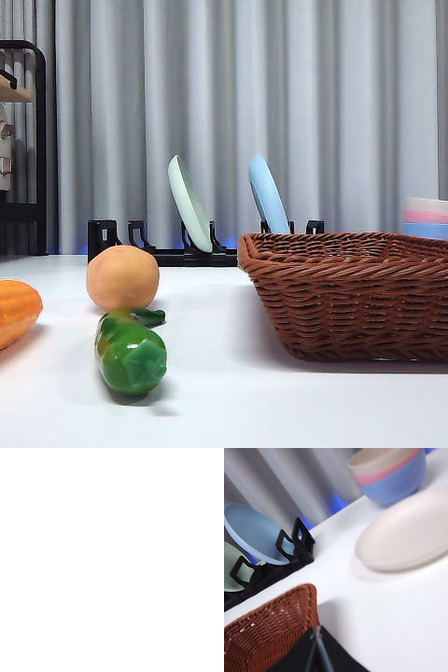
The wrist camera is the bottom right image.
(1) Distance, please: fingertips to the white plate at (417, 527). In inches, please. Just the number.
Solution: 14.7
